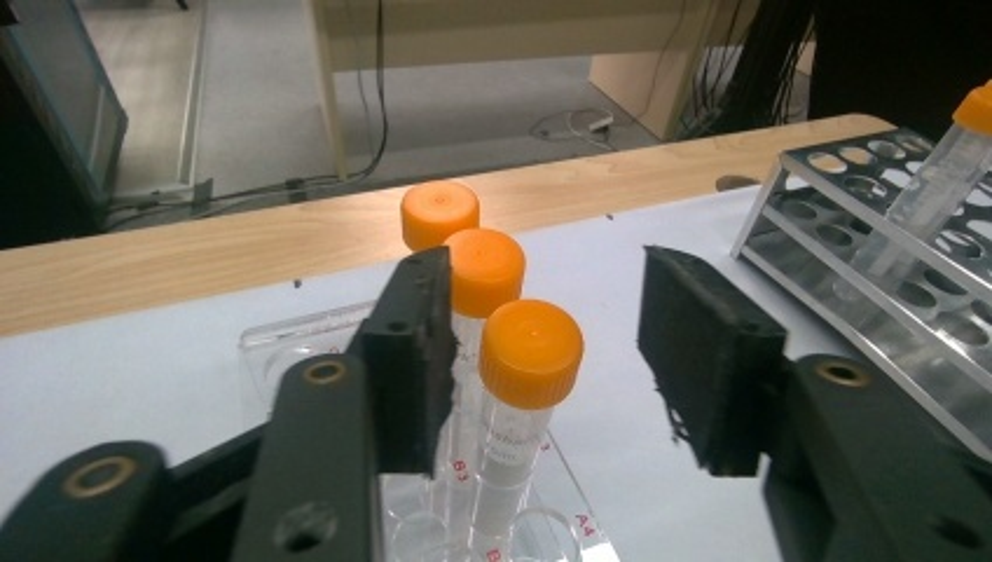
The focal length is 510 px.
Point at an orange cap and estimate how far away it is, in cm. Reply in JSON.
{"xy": [438, 207], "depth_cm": 13.1}
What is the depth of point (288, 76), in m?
2.069
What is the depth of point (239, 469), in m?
0.068
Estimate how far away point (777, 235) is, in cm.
29.6
